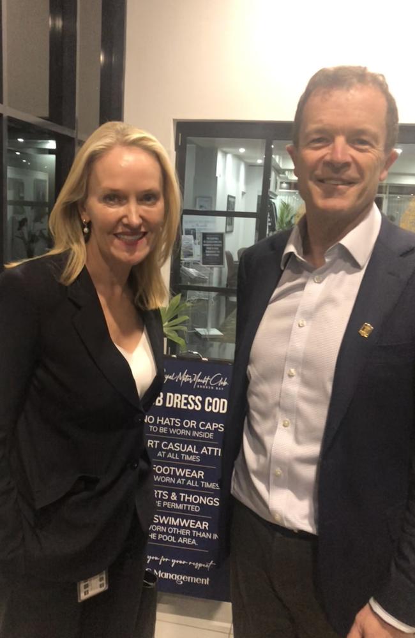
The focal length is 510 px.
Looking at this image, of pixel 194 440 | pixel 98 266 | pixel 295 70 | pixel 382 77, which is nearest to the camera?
pixel 382 77

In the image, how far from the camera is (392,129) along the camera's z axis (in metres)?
1.11

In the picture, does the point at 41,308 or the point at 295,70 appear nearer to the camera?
the point at 41,308

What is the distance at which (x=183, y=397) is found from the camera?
7.64 feet

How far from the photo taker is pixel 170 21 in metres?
3.13

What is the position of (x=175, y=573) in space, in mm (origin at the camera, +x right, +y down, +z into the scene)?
(-142, 1144, 2283)

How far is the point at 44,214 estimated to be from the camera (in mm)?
2963

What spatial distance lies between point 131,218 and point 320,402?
2.12 feet

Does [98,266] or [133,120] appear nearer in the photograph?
[98,266]

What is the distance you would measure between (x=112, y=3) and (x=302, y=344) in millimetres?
3061

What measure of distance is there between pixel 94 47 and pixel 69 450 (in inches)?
116

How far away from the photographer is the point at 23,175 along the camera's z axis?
8.69 feet

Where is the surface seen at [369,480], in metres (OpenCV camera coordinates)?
(0.34, 0.34, 1.08)

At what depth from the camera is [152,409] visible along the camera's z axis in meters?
2.35

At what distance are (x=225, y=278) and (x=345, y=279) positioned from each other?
2.52m

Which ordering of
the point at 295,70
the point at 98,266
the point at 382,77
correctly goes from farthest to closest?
the point at 295,70 → the point at 98,266 → the point at 382,77

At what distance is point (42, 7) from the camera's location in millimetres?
2793

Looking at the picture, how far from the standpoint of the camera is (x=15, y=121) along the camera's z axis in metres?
2.41

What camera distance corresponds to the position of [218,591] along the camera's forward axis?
7.38 ft

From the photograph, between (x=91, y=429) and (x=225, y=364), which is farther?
(x=225, y=364)

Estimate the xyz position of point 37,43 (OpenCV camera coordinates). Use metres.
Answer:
(-0.93, -1.52, 2.79)

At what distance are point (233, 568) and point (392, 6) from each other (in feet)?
9.88

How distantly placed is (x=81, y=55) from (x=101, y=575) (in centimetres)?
305
